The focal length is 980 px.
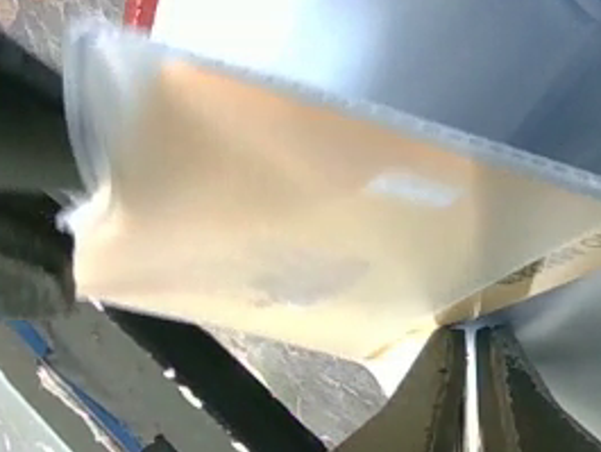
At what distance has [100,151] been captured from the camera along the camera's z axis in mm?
101

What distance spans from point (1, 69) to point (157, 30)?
81 millimetres

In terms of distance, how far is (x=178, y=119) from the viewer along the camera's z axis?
0.095 m

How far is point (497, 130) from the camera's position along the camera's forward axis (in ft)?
0.381

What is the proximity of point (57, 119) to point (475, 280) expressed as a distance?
0.180 feet

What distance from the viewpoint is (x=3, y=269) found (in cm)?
9.6

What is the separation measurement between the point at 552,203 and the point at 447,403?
0.083 ft

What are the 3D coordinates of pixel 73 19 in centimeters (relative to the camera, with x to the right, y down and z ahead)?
(-4.5, -4.2, 21.3)

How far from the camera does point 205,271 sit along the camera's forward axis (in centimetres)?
12.3

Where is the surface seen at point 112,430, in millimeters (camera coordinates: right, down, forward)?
(-58, 65, 329)

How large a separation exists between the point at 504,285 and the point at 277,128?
44 mm

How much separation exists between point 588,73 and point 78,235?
0.058 m

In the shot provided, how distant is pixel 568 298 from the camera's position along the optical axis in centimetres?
12.4

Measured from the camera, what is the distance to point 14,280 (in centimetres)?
9.7

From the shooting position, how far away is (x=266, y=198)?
107 mm

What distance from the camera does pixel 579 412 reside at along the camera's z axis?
133mm

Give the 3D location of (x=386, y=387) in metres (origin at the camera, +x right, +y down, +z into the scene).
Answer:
(0.016, 0.030, 0.180)
